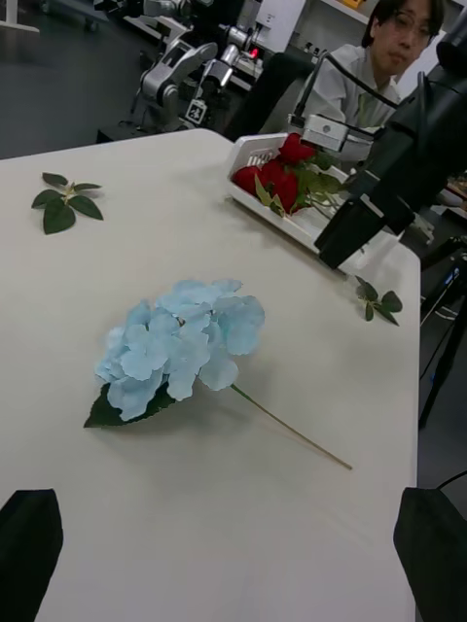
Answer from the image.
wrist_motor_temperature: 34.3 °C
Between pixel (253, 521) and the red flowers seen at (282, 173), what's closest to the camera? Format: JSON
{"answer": "pixel (253, 521)"}
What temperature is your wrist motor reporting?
34.3 °C
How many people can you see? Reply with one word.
One
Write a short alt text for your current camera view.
An artificial blue flower lies on a white table in front of a basket of red flowers.
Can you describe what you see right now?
I see a pale table with an artificial light blue flower and sprigs of green leaves on it, a white basket of red flowers at the far edge, and a person and robotic equipment in the background.
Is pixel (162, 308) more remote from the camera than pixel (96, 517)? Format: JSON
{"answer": true}
